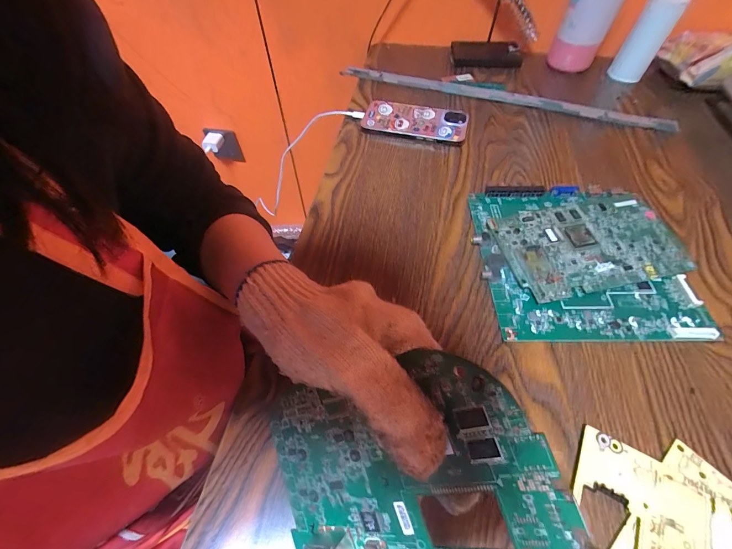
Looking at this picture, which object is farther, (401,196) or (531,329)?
(401,196)

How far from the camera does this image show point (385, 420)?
0.137 m

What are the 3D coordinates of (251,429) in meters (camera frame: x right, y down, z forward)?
(-0.089, 0.120, 0.252)

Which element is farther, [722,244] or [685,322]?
[722,244]

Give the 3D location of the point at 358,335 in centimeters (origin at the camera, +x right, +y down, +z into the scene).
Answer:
(-0.4, 2.9, 15.3)

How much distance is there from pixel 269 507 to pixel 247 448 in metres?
0.043

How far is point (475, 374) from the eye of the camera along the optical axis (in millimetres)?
141

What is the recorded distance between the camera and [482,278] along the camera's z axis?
12.23 inches

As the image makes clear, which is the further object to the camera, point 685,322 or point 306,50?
point 306,50

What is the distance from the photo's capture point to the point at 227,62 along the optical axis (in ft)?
2.536

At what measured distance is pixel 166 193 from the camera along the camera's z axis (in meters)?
0.253

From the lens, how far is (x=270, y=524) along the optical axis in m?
0.219

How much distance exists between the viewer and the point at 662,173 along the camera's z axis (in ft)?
1.288

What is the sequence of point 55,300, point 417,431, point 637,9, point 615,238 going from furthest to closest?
1. point 637,9
2. point 615,238
3. point 55,300
4. point 417,431

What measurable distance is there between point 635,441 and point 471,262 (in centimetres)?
18.5

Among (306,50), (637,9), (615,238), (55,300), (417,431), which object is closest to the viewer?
(417,431)

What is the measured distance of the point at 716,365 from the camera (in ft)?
0.866

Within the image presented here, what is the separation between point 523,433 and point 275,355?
11.8 cm

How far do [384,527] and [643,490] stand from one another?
182mm

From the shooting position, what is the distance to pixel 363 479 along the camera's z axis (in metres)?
0.172

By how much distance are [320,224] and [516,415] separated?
0.291 meters

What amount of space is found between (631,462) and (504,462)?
0.162 meters

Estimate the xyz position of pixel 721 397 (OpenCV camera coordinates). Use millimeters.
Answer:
(276, 95, 252)
